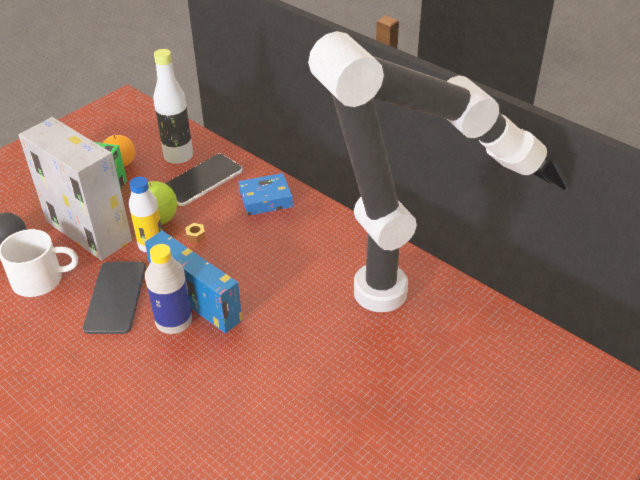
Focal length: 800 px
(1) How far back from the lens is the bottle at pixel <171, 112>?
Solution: 1.52 meters
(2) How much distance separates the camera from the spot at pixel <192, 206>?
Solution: 1.50 meters
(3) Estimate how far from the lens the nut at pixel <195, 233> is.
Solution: 1.42 meters
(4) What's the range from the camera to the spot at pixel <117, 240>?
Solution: 1.40 meters
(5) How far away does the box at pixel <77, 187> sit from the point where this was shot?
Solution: 1.29 meters
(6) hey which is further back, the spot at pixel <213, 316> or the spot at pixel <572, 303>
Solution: The spot at pixel <572, 303>
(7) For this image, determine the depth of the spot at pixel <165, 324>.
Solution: 1.25 meters
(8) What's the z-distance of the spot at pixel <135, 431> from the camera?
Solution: 1.14 meters
